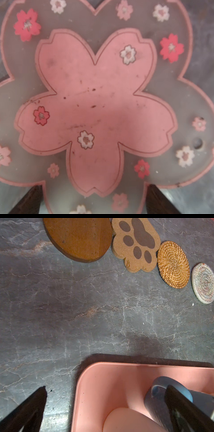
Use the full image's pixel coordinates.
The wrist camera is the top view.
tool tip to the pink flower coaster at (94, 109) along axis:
2.4 cm.
